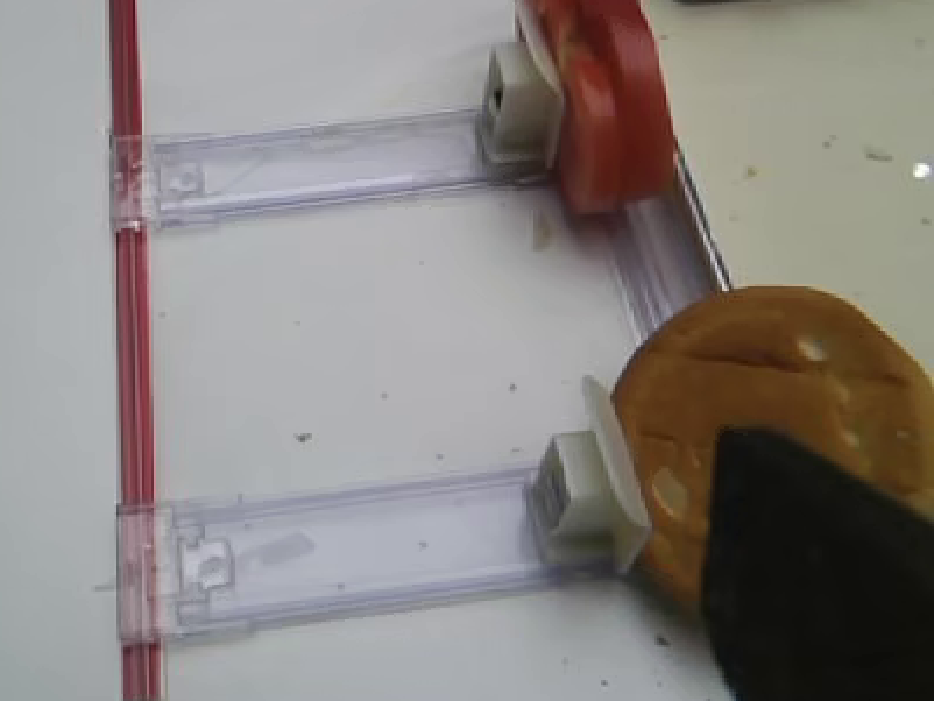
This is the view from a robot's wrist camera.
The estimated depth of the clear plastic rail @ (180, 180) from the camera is 16.0 in.
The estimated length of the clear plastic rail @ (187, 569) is 4.8 in.
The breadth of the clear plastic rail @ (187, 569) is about 1.4 in.
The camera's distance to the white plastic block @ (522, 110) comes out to 14.7 in.
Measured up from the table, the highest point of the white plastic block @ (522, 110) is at 1.9 in.
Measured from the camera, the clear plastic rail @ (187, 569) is 13.0 in away.
